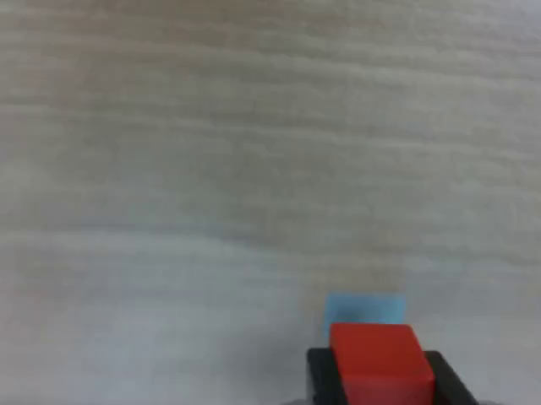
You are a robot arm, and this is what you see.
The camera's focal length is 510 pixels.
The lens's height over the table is 151 millimeters.
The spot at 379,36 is 0 millimeters above the table.
